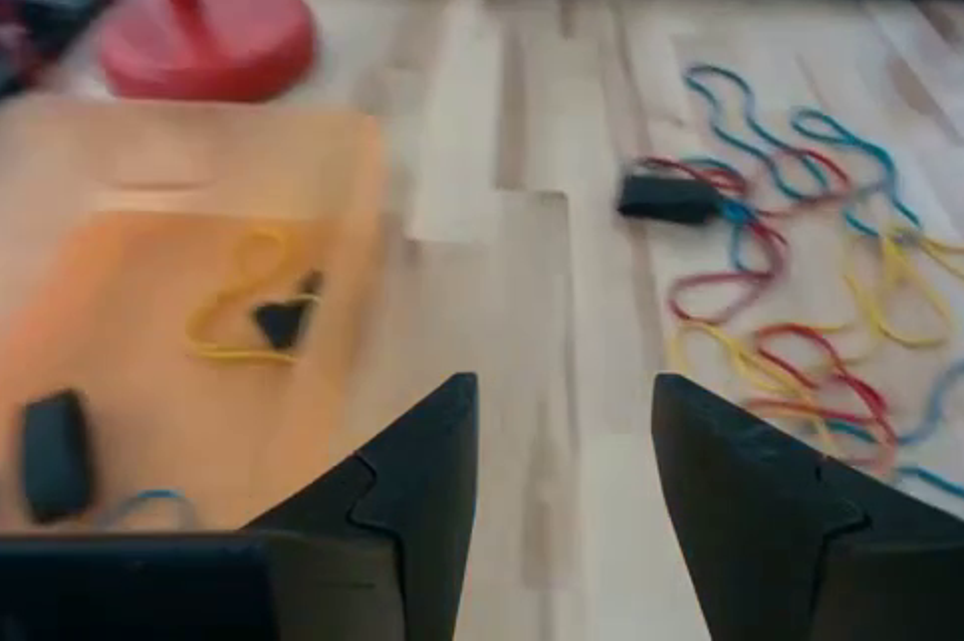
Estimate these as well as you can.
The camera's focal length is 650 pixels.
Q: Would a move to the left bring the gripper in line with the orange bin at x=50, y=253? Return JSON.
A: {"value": true}
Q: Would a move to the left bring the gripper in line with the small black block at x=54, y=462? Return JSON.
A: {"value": true}
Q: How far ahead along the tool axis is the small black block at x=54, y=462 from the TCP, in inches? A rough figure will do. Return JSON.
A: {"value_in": 4}
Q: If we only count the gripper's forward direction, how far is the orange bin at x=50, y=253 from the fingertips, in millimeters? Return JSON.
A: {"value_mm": 219}
